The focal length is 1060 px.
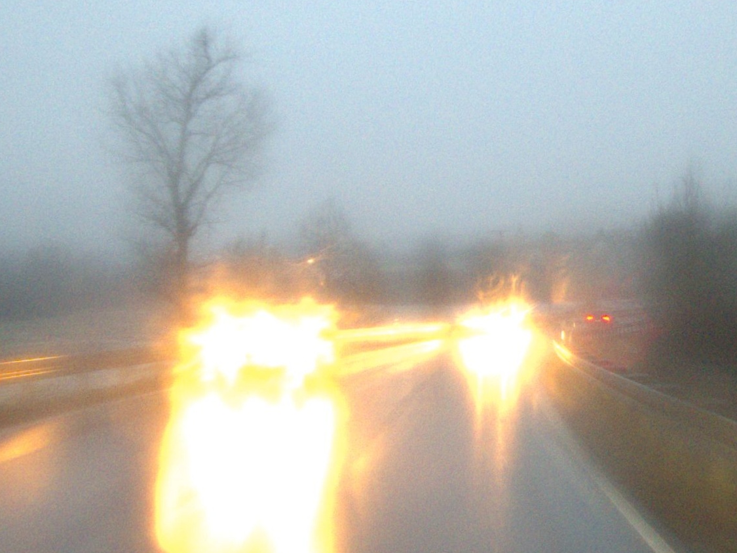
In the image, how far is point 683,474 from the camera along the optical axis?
10316 millimetres

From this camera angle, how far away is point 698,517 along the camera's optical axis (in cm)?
806

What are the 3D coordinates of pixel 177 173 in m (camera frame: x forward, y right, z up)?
(66.90, -11.82, 6.08)

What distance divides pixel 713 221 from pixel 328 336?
73.1ft

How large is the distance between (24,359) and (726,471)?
31.5ft

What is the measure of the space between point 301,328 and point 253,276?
29.6 metres

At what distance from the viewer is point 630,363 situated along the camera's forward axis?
1517cm

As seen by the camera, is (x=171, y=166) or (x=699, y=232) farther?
(x=171, y=166)

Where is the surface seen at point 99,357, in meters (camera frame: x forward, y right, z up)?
(17.43, -4.35, -1.25)

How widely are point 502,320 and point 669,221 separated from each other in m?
26.5

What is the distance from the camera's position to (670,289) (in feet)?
123

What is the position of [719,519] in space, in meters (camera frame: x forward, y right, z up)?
(7.96, 2.71, -1.78)

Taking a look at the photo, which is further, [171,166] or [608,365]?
[171,166]

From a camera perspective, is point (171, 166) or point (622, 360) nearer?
point (622, 360)

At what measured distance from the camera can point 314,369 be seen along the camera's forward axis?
19.6 m

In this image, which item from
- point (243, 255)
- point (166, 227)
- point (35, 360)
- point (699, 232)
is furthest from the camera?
point (166, 227)

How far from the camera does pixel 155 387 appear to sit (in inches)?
815

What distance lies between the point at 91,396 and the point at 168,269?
48.0m

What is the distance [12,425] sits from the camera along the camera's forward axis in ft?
45.2

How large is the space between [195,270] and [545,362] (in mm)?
44343

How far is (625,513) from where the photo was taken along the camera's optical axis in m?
8.24

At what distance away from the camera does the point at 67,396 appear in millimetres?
17928

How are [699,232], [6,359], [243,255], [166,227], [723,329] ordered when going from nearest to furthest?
[6,359], [723,329], [699,232], [243,255], [166,227]
